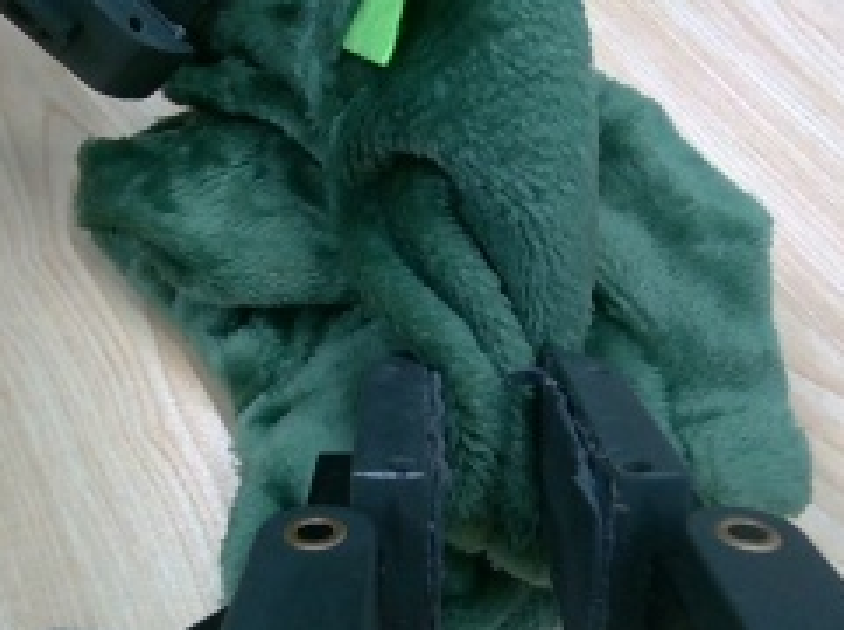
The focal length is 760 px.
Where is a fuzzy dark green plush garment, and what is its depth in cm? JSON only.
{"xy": [450, 204], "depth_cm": 11.0}
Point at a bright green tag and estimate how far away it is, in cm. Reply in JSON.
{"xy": [372, 40], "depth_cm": 10.8}
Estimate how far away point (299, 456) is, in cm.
11.2
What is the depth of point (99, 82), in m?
0.16
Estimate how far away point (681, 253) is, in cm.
14.5
